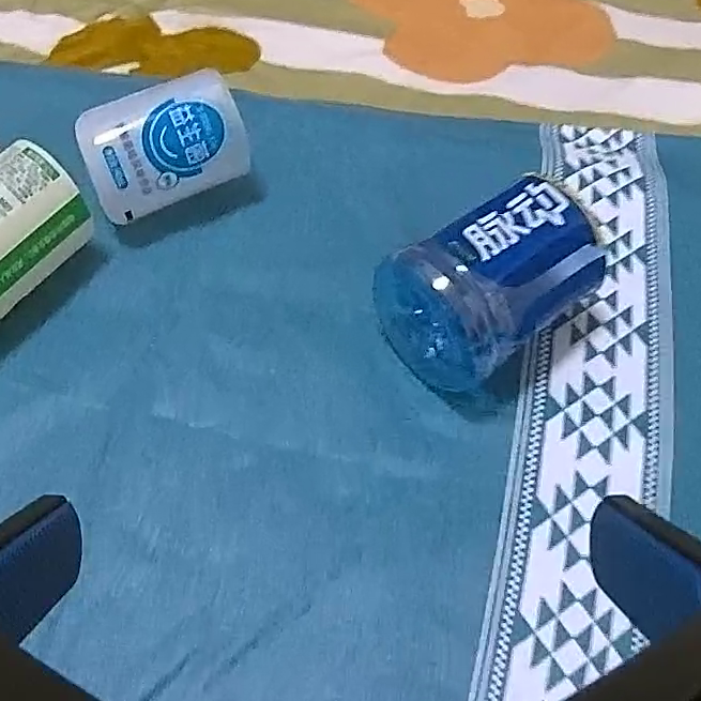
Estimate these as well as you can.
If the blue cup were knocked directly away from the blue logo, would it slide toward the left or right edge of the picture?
right
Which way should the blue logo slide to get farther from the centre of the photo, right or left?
left
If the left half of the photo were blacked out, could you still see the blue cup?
yes
